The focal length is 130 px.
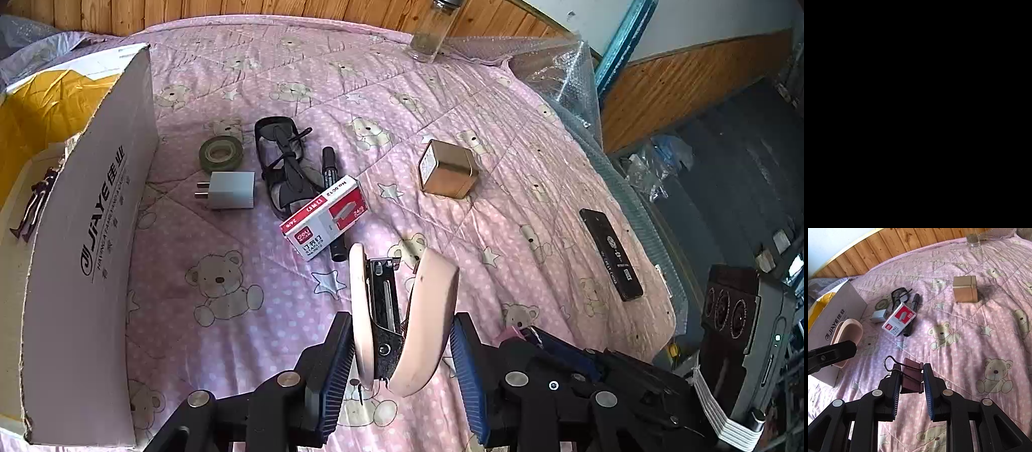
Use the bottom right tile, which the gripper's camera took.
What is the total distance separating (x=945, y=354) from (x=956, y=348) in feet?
0.07

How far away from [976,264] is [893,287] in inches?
11.89

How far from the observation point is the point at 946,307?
0.941ft

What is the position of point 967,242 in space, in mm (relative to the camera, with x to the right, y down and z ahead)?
(244, -467, 479)

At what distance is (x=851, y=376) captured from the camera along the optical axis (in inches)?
10.51

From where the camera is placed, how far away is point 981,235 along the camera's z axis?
0.47 metres

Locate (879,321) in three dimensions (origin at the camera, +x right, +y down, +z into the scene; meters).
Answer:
(-0.109, -0.049, 0.341)

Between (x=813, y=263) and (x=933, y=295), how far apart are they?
994mm

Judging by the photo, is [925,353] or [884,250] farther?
[884,250]

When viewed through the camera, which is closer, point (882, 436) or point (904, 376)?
point (904, 376)

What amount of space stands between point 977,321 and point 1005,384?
0.13 metres

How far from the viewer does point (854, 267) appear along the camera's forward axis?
692 millimetres

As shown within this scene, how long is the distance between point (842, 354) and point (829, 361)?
0.01 m

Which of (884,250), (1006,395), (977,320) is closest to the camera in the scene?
(1006,395)

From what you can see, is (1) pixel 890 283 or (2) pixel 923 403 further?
(1) pixel 890 283

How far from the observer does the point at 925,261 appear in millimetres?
492

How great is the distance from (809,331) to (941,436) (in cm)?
32.4

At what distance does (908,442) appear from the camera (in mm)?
152

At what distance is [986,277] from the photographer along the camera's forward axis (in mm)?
298

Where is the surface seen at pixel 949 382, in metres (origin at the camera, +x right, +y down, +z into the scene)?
(0.045, 0.066, 0.192)

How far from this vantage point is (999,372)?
17.0cm

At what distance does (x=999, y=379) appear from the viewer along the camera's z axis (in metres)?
0.16

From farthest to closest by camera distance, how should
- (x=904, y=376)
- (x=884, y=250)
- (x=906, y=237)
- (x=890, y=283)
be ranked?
(x=884, y=250) > (x=906, y=237) > (x=890, y=283) > (x=904, y=376)
